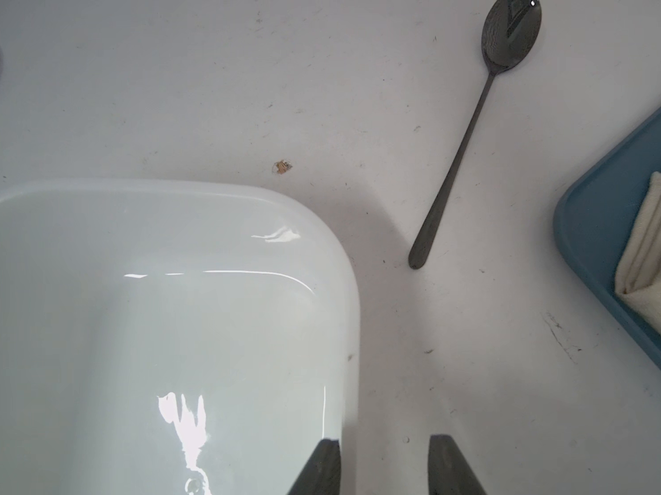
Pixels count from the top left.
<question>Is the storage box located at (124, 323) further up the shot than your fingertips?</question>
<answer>yes</answer>
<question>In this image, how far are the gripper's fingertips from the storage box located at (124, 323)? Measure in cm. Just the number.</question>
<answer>14.0</answer>
